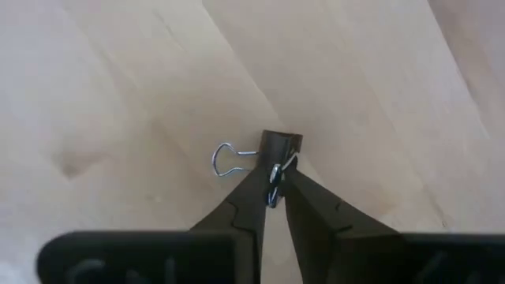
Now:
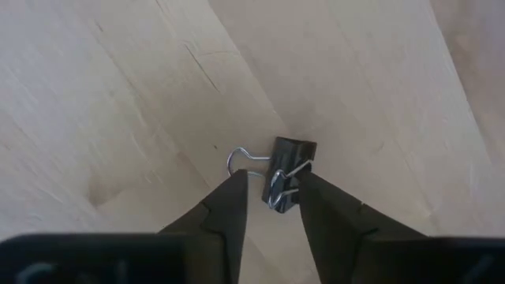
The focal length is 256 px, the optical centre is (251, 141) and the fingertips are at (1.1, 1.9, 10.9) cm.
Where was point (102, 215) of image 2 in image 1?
[75, 187]
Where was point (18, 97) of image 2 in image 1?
out of view
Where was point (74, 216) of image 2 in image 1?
[47, 186]
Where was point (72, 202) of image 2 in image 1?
[43, 170]
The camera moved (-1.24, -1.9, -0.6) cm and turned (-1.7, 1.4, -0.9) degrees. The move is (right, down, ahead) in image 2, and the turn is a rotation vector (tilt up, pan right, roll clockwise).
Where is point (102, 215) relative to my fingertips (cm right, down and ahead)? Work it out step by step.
In image 1: (75, 187)
Lens distortion: small
Corrected for the turn = (75, 187) rotated by (1.7, -1.4, 0.9) degrees = (66, 177)
Disparity in y = 177 - 215 = -38 px
Pixels from centre = 177 - 141 = 36 px
Depth = (focal length · move down - pixels from centre · move ahead) / disparity = (256 · (-1.9) - 36 · (-0.6)) / (-38) = (-486.4 - (-21.6)) / (-38) = -464.8 / (-38) = 12.2 cm
Right of the camera = (x - centre x) · depth / focal length = (102 - 251) · 12.2 / 256 = -7.1 cm
Down from the camera = (y - centre y) · depth / focal length = (215 - 141) · 12.2 / 256 = 3.5 cm
Offset = (right, down, depth) - fingertips = (-7.1, 3.5, 12.2) - (1.1, 1.9, 10.9) = (-8.2, 1.6, 1.3) cm
Would the fingertips close on that exact spot? no
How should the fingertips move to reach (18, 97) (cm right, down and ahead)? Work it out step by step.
In image 1: out of view, so can't triangulate
Depth ≈ 10.4 cm
Right of the camera = (x - centre x) · depth / focal length = (18 - 251) · 10.4 / 256 = -9.5 cm
Down from the camera = (y - centre y) · depth / focal length = (97 - 141) · 10.4 / 256 = -1.8 cm
Offset = (right, down, depth) - fingertips = (-9.5, -1.8, 10.4) - (1.1, 1.9, 10.9) = (-10.6, -3.7, -0.5) cm
Would the fingertips close on that exact spot? no
